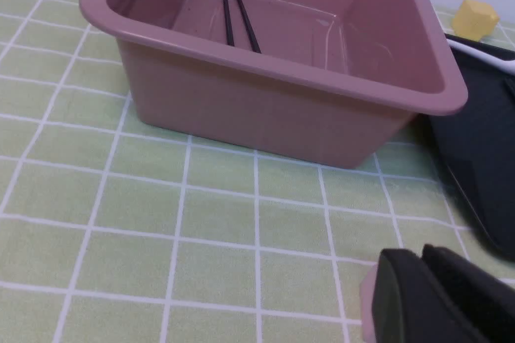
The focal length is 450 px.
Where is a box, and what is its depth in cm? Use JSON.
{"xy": [271, 95], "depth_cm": 26.2}
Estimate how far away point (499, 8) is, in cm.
60.0
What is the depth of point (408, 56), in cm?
32.2
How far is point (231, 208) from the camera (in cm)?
27.6
